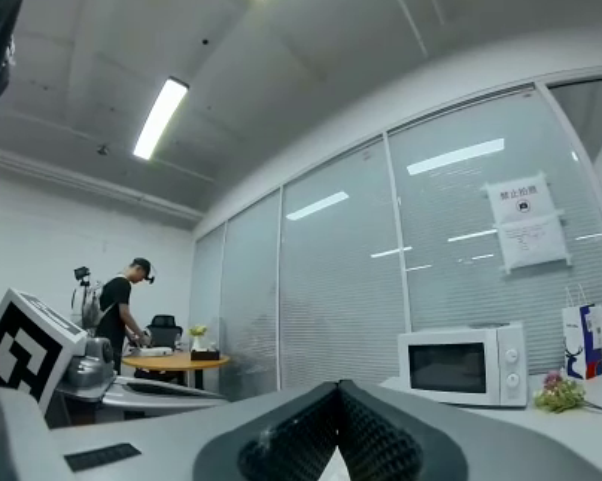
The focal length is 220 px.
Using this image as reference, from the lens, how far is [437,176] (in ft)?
3.73

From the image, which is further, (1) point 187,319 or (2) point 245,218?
(1) point 187,319

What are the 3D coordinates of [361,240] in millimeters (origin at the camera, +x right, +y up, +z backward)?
(380, 4, -1393)

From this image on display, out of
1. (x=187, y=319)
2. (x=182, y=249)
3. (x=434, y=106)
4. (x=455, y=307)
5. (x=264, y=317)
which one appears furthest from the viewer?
(x=182, y=249)

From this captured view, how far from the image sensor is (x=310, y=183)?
74.93 inches

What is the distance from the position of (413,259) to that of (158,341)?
10.204 ft

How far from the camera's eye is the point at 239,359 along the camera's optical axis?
2032 mm

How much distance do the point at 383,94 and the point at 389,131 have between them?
442mm

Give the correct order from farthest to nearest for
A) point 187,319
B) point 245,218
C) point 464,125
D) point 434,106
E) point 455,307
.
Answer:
point 187,319, point 245,218, point 434,106, point 464,125, point 455,307

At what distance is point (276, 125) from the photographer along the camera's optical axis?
266.2 cm

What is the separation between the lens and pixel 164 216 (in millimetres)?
3591

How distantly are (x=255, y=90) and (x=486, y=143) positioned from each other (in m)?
2.53

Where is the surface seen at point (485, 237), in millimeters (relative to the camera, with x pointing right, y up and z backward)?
(880, 39, -875)

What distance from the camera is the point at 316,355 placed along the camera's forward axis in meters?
1.40

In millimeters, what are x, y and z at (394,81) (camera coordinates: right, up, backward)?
(704, 1332, -1577)

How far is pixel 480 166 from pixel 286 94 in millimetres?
2353

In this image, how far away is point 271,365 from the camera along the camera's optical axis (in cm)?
168.3

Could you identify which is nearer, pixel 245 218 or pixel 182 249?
pixel 245 218

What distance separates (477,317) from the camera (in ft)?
2.64

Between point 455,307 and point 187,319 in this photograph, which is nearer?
point 455,307

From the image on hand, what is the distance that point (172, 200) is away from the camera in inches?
142.63

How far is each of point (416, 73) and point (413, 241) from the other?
1389mm

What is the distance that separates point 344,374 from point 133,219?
3752 mm
